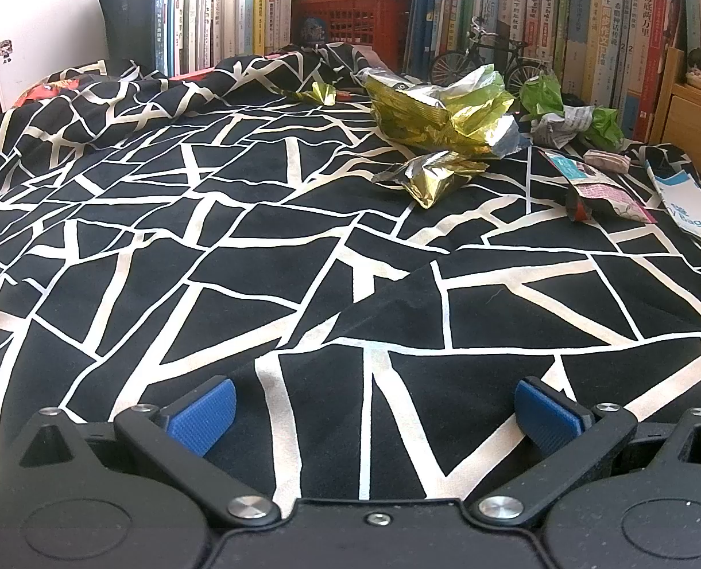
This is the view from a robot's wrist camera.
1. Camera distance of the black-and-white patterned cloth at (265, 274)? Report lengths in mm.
207mm
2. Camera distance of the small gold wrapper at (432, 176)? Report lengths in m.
0.251m
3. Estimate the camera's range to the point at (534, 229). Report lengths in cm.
23.5cm
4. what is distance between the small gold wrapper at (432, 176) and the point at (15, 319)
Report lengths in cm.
26.0cm
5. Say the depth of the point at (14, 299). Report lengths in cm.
20.0cm
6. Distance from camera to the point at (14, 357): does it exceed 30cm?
no
